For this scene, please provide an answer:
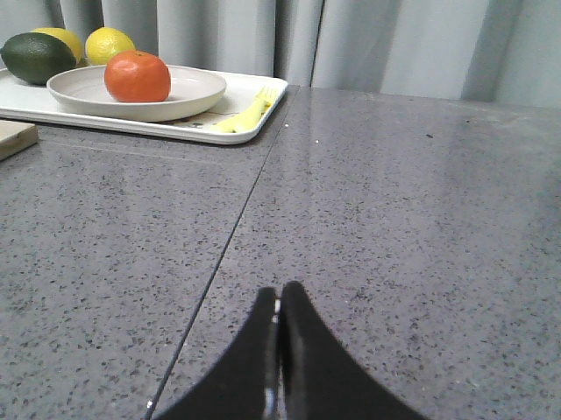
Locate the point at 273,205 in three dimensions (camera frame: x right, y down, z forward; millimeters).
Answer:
(-3, 4, 321)

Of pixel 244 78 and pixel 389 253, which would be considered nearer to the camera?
pixel 389 253

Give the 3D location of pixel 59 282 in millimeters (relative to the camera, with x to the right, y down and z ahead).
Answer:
(-116, 44, 231)

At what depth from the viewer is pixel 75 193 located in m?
0.318

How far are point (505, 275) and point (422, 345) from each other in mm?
91

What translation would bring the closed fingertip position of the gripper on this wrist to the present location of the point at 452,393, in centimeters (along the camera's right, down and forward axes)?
(7.1, 5.0, 6.9)

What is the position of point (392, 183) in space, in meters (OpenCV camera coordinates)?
(0.098, -0.014, 0.371)

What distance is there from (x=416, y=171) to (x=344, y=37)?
1.087ft

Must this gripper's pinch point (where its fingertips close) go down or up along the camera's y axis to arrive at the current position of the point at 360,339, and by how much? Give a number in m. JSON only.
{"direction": "down", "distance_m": 0.036}

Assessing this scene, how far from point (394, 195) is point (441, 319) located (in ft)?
0.467

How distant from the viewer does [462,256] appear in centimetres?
27.7

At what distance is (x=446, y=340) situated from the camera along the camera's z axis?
212 millimetres

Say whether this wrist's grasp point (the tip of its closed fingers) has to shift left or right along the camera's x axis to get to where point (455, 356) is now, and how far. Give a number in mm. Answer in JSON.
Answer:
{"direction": "right", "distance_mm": 80}

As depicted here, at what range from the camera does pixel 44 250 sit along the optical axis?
254 mm

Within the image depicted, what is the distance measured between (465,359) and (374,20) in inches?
21.68

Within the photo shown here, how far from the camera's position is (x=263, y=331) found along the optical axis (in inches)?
3.45

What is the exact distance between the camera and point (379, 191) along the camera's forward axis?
0.355 meters

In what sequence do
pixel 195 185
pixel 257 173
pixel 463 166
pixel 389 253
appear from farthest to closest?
pixel 463 166, pixel 257 173, pixel 195 185, pixel 389 253

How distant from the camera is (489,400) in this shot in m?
0.183

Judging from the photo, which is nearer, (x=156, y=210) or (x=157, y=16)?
(x=156, y=210)

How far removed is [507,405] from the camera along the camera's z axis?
0.181 metres

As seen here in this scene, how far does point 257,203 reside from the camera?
0.322 metres

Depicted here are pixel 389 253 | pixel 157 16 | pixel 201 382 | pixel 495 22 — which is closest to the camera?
pixel 201 382

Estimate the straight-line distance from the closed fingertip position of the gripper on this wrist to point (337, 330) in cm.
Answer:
10.5

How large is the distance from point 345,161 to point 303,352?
341 millimetres

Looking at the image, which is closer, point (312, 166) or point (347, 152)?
point (312, 166)
